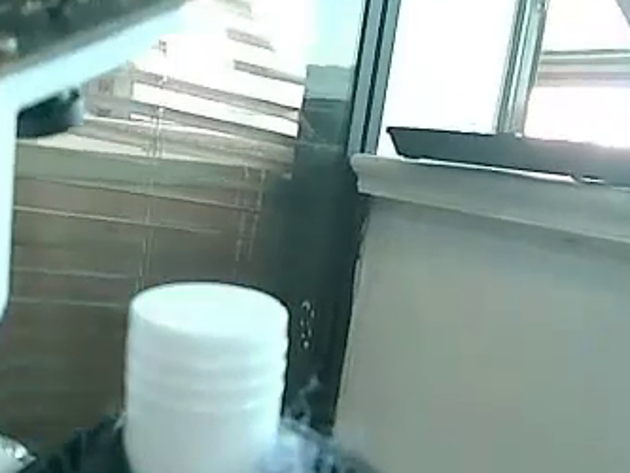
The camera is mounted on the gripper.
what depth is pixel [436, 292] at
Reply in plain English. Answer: The z-distance from the camera to pixel [436, 292] is 654 millimetres.
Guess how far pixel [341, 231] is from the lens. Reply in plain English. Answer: Along the camera's viewing axis, pixel [341, 231] is 736 millimetres out.
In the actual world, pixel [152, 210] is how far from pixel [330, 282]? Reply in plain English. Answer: The distance from pixel [152, 210] to pixel [330, 282] is 170 millimetres.
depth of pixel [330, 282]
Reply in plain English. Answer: The range from the camera to pixel [330, 282] is 734 millimetres.
